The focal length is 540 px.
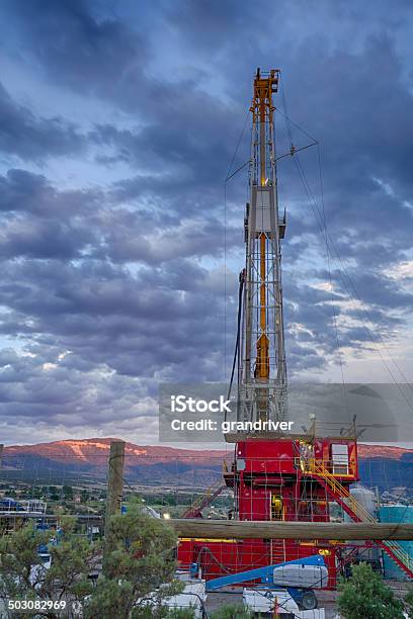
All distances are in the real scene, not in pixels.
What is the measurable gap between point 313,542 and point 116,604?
12.0m

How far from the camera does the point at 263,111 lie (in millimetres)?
28609

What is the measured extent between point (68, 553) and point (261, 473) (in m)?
14.2

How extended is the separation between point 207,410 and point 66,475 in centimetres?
1425

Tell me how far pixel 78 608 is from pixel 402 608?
3.87 meters

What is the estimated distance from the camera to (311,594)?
11.8 metres

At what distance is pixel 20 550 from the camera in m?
5.62

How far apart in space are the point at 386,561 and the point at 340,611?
51.5 feet

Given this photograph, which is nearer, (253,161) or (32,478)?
(32,478)

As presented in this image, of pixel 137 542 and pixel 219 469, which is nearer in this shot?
pixel 137 542

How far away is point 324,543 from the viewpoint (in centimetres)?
1592

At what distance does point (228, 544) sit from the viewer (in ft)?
56.6

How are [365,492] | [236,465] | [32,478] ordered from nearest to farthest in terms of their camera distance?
[32,478] < [236,465] < [365,492]

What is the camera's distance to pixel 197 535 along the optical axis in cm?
584

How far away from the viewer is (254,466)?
1864 cm

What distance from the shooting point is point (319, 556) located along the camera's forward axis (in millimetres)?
13211

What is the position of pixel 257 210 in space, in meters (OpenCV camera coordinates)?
(2.51, -4.84, 26.39)

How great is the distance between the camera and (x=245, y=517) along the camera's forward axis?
60.5 feet

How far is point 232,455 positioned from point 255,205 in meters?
12.2

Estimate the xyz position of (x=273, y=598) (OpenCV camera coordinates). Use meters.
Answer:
(1.34, 5.77, 10.73)

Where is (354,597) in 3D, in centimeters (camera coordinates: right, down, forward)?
(181, 352, 657)

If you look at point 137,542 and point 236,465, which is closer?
point 137,542

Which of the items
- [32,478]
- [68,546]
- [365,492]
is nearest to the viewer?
[68,546]
